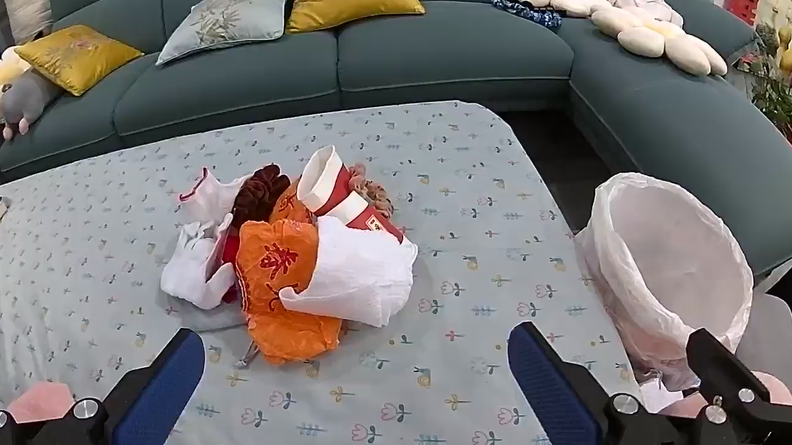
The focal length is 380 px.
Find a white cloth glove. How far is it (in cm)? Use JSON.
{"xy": [363, 269], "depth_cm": 30.1}
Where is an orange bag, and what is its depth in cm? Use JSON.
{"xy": [279, 255], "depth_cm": 31.8}
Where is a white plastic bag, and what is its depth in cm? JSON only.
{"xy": [670, 272], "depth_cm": 41.3}
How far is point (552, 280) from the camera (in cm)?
34.2
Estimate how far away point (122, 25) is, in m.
1.235
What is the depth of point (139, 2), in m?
1.215
